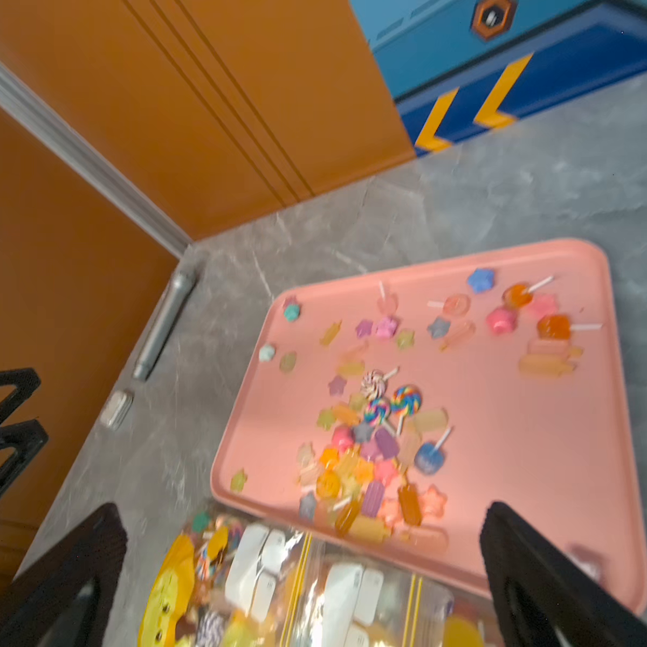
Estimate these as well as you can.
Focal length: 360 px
The ziploc bag seen at (225, 589) relative to the end effector axis, up/down, as seen from the wrist camera in centimetres? Move 25.3 cm down.
How far is it from the fingertips to the pink tray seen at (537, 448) in centimetres? Distance is 24.1 cm.
Which direction and how far sideways to align the fingertips with the ziploc bag seen at (225, 589) in centimetres? From here, 6.8 cm to the left.
How far in front of the end effector tip, along its axis, is the ziploc bag seen at (225, 589) in centimetres? 12.1 cm forward.
